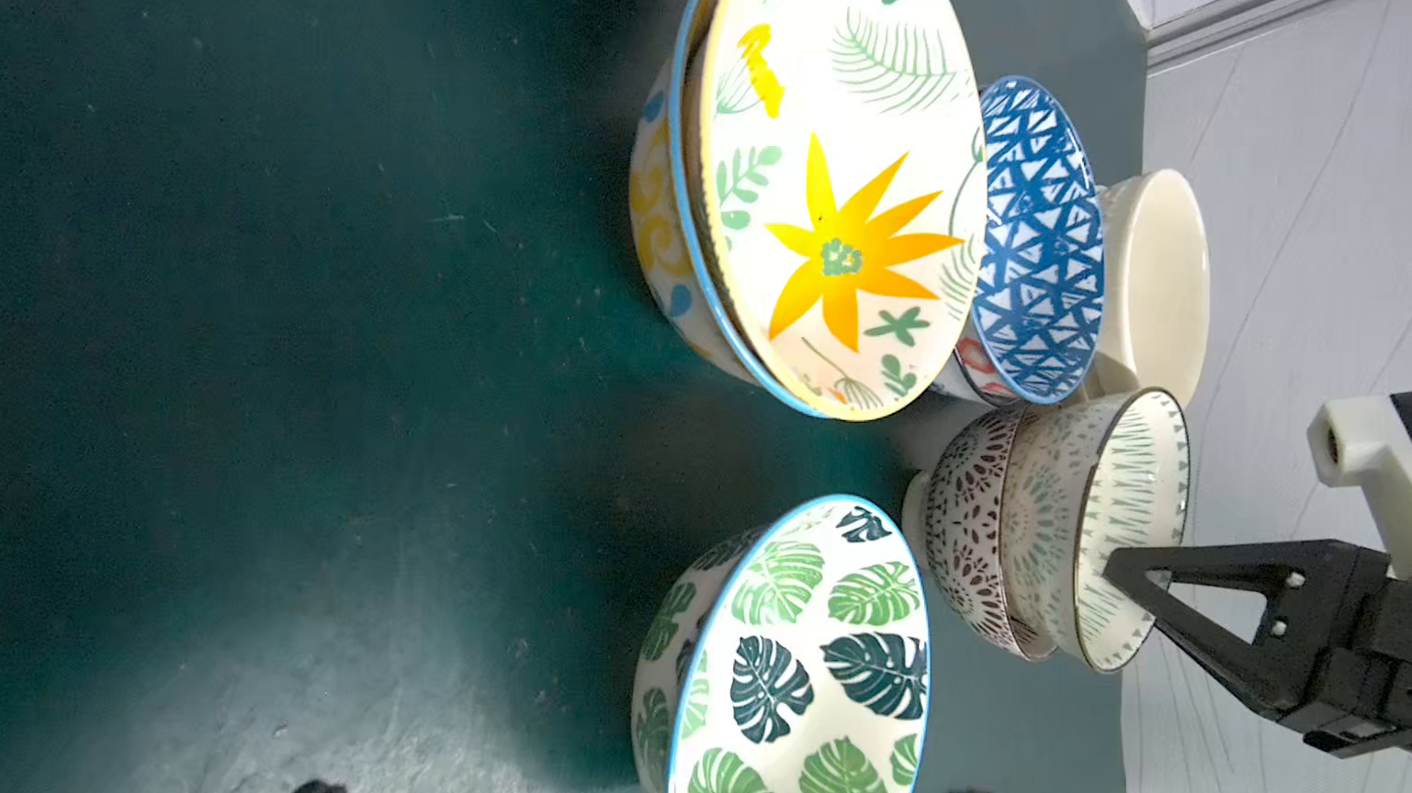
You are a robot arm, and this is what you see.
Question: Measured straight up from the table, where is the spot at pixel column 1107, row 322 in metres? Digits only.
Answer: 0.074

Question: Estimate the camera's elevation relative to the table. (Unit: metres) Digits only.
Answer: 0.152

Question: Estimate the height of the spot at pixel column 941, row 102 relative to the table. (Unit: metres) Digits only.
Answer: 0.063

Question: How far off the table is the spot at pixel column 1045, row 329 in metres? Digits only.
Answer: 0.057

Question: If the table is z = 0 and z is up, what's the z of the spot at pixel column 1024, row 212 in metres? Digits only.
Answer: 0.049

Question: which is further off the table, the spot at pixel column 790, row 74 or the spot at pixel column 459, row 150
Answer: spot at pixel column 790, row 74

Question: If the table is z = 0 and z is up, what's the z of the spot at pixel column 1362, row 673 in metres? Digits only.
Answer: 0.150

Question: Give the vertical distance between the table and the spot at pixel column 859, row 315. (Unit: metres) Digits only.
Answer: 0.042

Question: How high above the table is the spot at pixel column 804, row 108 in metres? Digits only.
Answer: 0.034

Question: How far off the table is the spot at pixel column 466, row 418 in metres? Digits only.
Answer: 0.000

